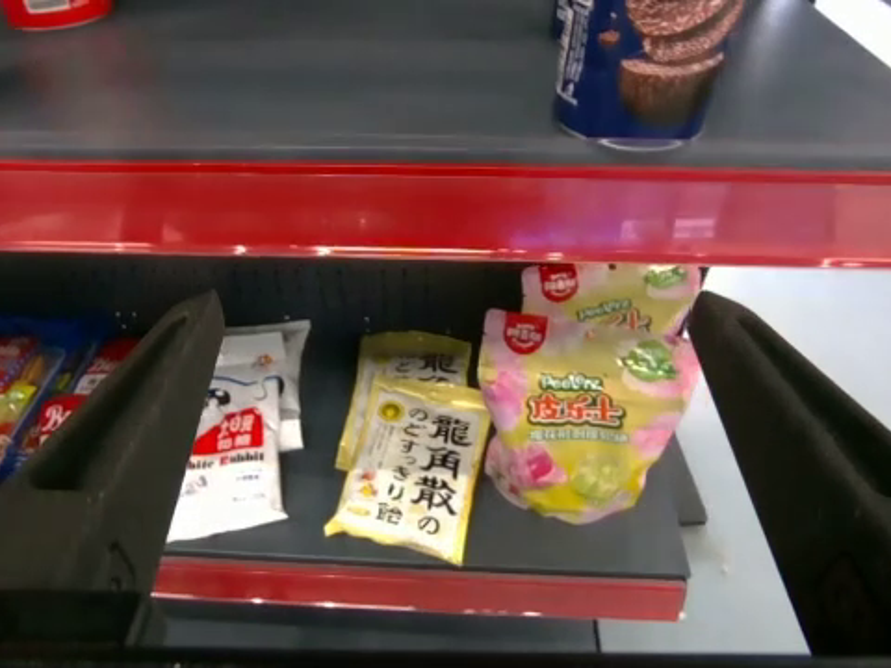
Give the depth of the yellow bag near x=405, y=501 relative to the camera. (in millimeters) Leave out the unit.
587
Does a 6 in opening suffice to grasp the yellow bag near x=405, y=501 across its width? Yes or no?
yes
